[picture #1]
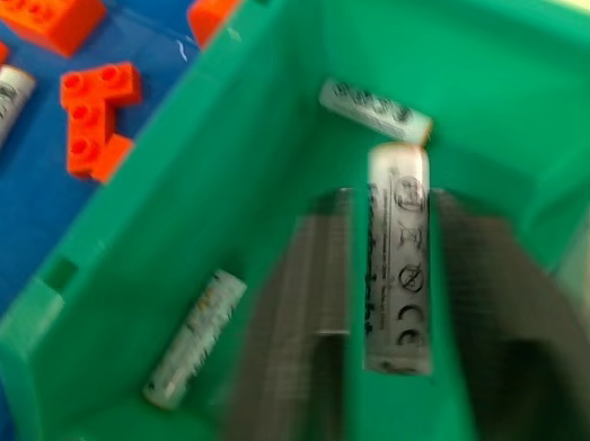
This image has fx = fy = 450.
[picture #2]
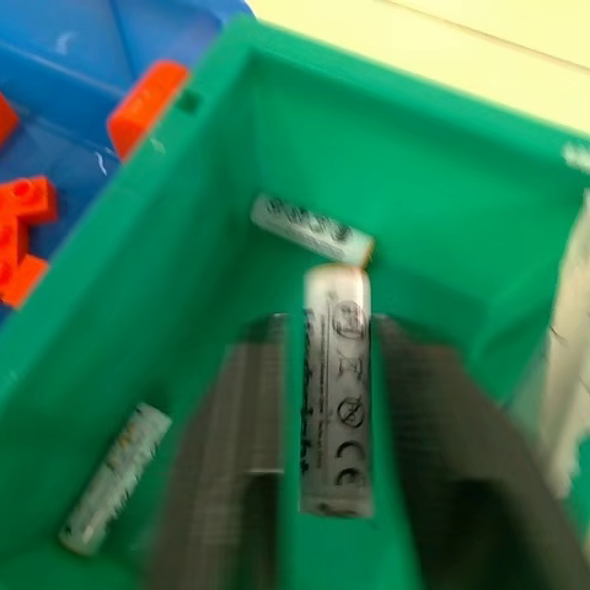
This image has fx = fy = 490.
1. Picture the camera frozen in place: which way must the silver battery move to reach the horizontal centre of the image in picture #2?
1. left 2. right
2. right
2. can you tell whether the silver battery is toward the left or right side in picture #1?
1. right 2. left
2. left
